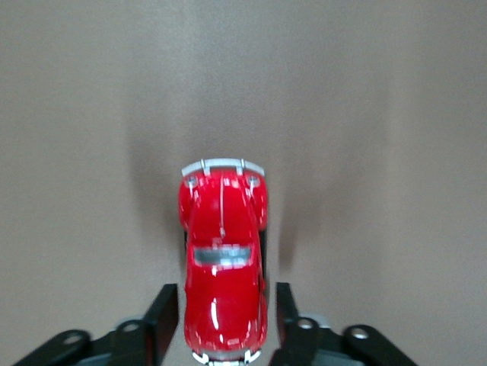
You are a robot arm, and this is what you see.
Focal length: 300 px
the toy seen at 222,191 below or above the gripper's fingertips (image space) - above
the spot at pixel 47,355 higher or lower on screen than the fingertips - lower
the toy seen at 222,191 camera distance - 13.1cm
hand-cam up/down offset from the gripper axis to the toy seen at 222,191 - 6.3cm up
